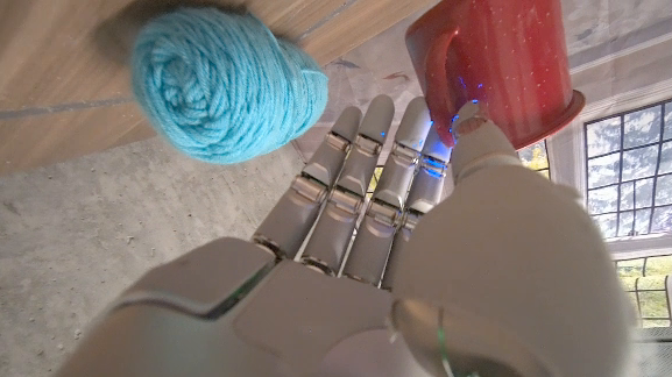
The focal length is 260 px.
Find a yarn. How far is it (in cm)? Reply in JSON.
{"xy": [223, 86], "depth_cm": 17.1}
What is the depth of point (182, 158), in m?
0.528
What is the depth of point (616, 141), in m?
0.501
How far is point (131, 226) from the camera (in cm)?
43.2
